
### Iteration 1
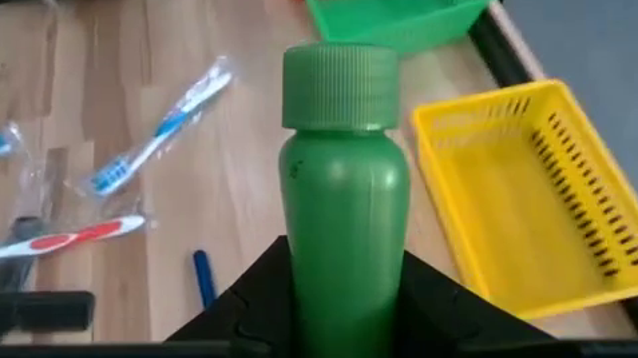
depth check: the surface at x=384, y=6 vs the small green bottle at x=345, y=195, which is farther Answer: The surface at x=384, y=6
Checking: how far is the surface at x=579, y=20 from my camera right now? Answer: About 1544 mm
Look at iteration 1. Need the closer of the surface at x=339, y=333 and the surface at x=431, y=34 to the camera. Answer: The surface at x=339, y=333
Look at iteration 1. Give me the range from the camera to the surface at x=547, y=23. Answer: About 1543 mm

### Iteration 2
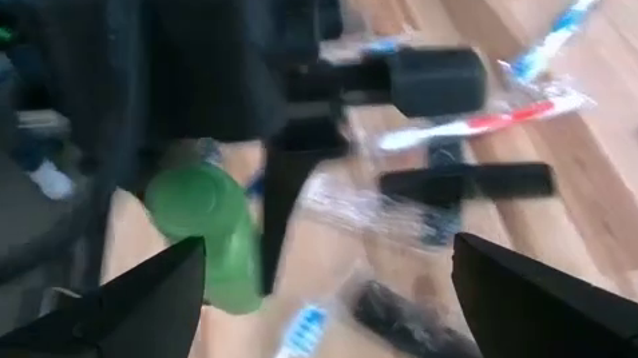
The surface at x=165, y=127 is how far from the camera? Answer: About 94 mm
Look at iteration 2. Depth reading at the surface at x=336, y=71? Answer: About 146 mm
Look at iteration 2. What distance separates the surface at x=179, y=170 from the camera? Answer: About 125 mm
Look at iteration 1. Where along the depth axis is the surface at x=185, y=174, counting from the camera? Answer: About 360 mm
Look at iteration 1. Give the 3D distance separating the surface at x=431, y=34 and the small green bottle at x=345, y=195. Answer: About 354 mm
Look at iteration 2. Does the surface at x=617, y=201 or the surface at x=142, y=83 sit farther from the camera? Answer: The surface at x=617, y=201
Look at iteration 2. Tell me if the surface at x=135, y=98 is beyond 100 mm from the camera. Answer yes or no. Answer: No
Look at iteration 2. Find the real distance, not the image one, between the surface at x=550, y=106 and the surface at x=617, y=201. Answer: About 89 mm
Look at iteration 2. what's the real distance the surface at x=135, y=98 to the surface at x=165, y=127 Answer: About 10 mm
